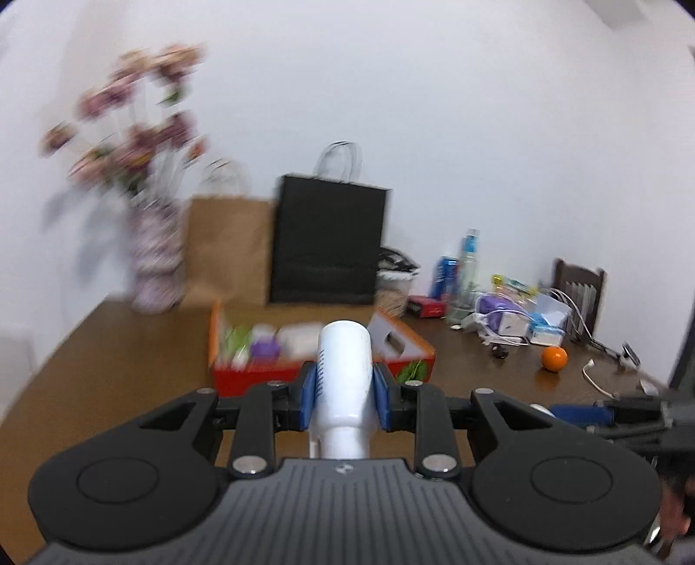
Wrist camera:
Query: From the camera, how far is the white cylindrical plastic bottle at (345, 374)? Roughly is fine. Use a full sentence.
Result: The distance from the camera to the white cylindrical plastic bottle at (345, 374) is 13 cm.
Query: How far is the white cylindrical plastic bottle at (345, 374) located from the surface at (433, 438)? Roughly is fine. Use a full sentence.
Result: The white cylindrical plastic bottle at (345, 374) and the surface at (433, 438) are 7 cm apart.
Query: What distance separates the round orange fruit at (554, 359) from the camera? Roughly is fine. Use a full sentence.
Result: The z-distance from the camera to the round orange fruit at (554, 359) is 60 cm.
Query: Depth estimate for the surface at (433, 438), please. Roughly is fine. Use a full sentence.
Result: From the viewpoint of this photo, the surface at (433, 438) is 7 cm away.
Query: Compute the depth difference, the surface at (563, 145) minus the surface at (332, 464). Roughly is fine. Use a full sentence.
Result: The surface at (563, 145) is more remote from the camera than the surface at (332, 464) by 94 cm.
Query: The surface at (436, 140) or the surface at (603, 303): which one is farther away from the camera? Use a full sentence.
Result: Given the surface at (436, 140) and the surface at (603, 303), the farther one from the lens is the surface at (603, 303).
